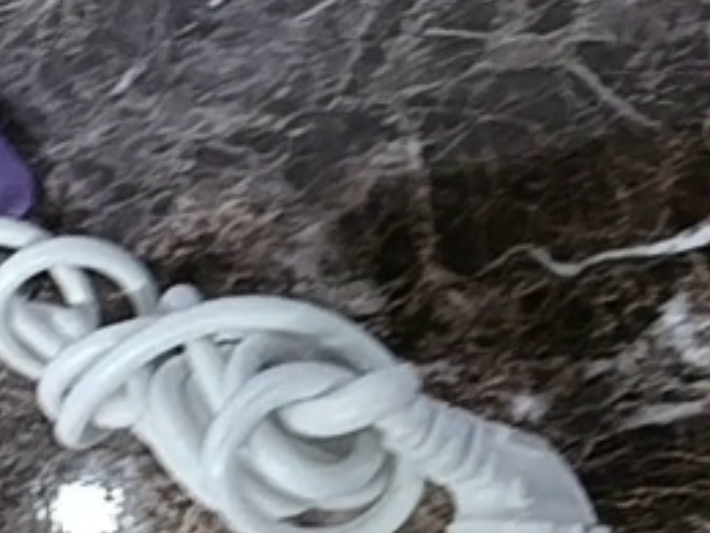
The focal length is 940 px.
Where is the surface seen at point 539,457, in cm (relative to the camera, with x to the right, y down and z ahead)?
(3.7, 3.9, 18.7)

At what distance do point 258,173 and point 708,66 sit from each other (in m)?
0.126

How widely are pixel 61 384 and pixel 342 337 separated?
0.077 m

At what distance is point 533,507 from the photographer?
18.0 cm

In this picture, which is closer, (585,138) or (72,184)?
(585,138)

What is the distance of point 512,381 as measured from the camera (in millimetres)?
228

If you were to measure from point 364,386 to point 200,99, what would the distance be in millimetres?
126

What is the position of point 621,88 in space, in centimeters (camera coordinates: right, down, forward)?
(7.0, -4.7, 23.6)

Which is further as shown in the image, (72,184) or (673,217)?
(72,184)

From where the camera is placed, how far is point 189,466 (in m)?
0.195

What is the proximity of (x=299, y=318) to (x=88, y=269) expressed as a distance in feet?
0.257

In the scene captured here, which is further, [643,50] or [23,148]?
[23,148]

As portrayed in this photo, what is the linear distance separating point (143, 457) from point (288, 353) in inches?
3.12

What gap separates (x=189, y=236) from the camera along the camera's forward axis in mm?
260

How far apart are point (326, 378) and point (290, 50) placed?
0.395ft

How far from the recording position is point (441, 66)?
9.87 inches

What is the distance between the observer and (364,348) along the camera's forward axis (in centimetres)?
19.6

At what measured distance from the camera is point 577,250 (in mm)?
230

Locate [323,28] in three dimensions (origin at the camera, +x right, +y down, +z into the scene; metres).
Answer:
(-0.010, -0.068, 0.263)

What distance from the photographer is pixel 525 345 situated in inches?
9.01

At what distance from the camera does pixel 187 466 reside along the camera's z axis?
7.70 inches
